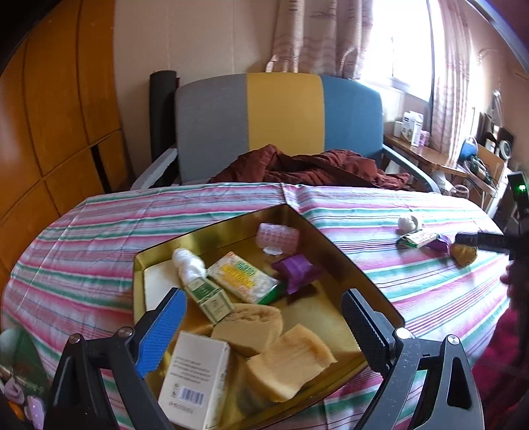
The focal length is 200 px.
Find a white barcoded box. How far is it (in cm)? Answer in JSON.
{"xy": [195, 380], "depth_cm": 14.0}
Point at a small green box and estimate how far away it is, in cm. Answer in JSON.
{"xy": [208, 299], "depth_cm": 20.9}
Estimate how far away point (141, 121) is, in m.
1.027
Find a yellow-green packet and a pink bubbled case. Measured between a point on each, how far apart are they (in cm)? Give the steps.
Yellow-green packet: at (243, 281), depth ≈ 26.9 cm
Pink bubbled case: at (278, 236), depth ≈ 32.1 cm
Difference in the image plane ≈ 7.8 cm
Depth difference = 32.1 - 26.9 = 5.2 cm
Straight-line distance = √(difference in the image plane² + depth difference²) = √(7.8² + 5.2²) = 9.4 cm
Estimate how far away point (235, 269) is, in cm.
28.6
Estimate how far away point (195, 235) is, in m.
0.314
